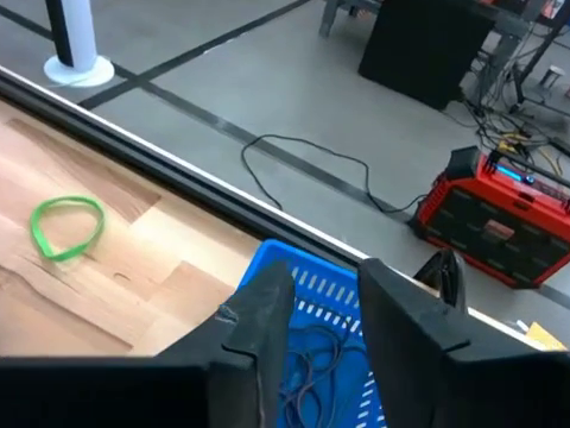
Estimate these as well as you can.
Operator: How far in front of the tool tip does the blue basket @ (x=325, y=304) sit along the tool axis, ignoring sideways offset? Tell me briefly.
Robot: Still 14.5 cm.
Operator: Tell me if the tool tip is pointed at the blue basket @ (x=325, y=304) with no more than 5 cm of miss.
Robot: Nope.
